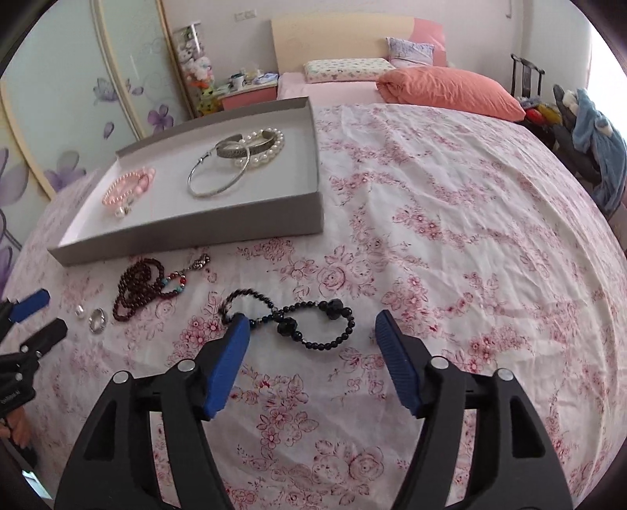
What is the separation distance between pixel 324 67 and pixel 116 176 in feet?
5.300

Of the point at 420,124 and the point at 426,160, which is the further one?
the point at 420,124

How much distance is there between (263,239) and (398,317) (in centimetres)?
10.1

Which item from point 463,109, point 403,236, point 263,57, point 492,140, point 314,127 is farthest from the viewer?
point 263,57

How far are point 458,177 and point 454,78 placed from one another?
104.7cm

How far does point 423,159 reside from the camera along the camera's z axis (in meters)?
0.210

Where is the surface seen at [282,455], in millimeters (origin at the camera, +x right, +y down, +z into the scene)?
(-14, 95, 85)

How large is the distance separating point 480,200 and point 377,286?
5.20 inches

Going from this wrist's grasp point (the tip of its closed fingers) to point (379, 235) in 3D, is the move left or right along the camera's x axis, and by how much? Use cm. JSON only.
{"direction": "right", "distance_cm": 4.3}

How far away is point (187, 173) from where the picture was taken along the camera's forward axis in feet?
0.767

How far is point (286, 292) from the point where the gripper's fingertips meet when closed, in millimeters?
24

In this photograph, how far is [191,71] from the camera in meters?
1.338

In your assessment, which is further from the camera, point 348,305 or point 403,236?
point 403,236

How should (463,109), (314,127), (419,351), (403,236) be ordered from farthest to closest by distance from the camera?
1. (463,109)
2. (314,127)
3. (403,236)
4. (419,351)

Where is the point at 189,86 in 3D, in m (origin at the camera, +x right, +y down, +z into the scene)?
(-1.053, -1.432, 1.490)

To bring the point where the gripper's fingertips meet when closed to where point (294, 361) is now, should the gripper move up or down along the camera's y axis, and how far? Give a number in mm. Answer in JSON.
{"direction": "down", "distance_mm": 18}

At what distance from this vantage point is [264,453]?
86mm

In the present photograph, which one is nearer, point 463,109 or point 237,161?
point 237,161

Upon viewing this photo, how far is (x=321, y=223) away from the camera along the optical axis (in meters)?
0.155

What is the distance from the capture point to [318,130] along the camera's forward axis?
26.0 cm

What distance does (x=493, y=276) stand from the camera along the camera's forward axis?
128 mm

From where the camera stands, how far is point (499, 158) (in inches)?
8.23

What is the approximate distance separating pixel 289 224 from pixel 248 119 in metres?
0.209

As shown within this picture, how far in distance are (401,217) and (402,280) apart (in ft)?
0.175

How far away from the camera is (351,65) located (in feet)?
4.309

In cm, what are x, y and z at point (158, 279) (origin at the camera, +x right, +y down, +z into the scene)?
(-11.3, 1.8, 15.1)

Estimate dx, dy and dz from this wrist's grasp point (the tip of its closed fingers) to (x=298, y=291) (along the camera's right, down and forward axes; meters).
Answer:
(-0.010, -0.015, 0.010)
